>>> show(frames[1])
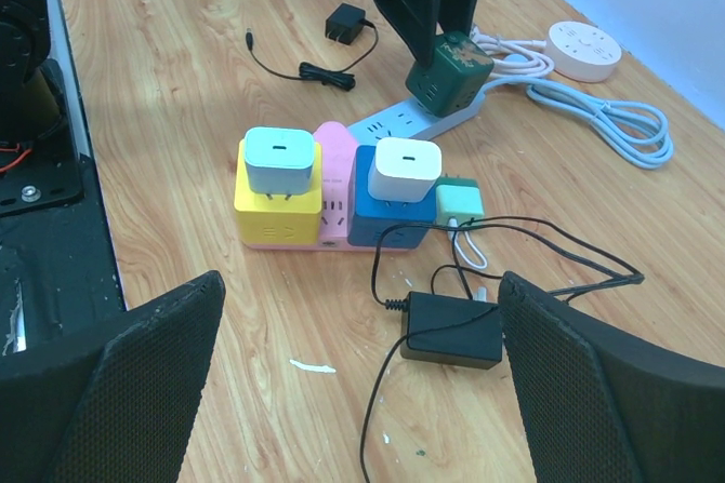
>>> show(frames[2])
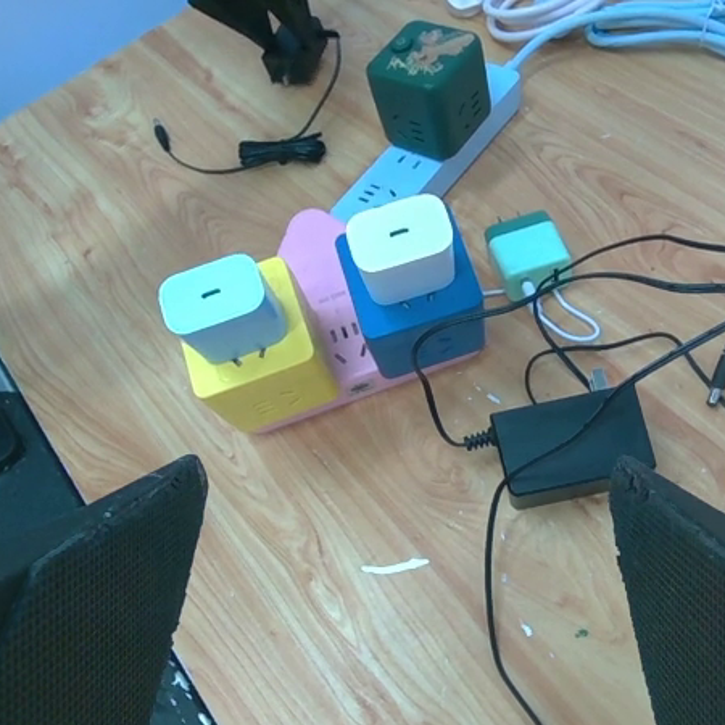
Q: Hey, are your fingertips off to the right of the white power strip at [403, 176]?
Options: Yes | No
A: Yes
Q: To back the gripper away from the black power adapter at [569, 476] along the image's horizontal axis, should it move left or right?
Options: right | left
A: left
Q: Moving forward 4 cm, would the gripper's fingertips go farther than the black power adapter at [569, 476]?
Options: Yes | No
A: No
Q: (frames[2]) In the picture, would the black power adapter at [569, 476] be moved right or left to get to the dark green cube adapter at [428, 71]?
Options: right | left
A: left
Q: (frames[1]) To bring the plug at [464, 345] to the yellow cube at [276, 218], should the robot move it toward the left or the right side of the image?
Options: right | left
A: left
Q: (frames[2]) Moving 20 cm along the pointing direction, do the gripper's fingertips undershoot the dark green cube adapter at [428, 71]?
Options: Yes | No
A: Yes
